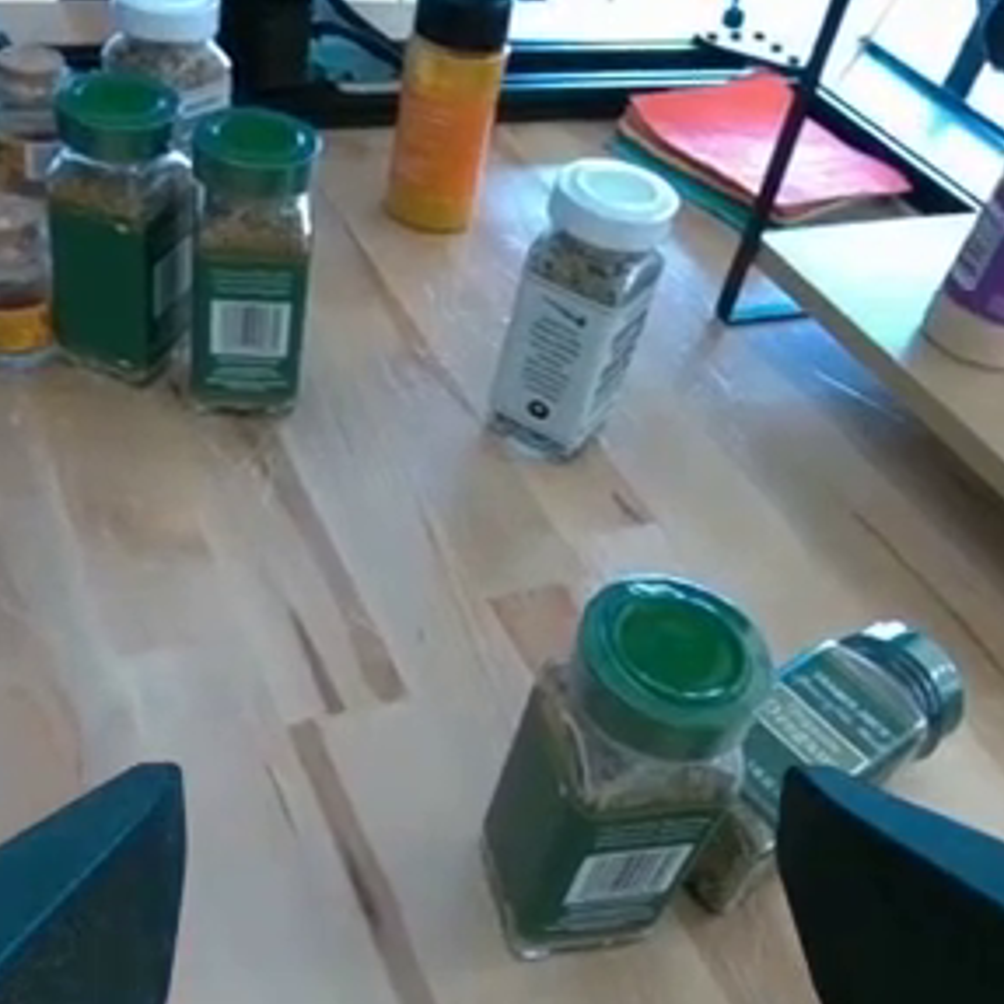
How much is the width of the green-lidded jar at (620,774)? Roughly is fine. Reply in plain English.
Approximately 5 centimetres.
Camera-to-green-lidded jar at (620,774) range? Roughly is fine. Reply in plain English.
It's roughly 25 centimetres from the lens.
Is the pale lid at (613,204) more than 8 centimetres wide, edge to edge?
no
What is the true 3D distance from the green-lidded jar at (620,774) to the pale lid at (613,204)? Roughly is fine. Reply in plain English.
About 23 centimetres, straight-line.
